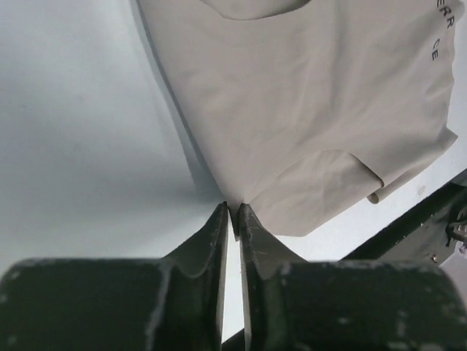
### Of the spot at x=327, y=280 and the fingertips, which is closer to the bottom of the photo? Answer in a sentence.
The spot at x=327, y=280 is closer to the bottom edge than the fingertips.

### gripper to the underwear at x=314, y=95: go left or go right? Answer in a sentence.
To bring the tool in line with the underwear at x=314, y=95, nudge it right.

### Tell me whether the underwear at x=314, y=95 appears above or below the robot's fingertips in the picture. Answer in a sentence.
In the picture, the underwear at x=314, y=95 is above the robot's fingertips.

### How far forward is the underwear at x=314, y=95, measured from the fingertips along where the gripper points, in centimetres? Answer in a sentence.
Measured along the approach axis, the fingertips are short of the underwear at x=314, y=95 by 5.9 cm.

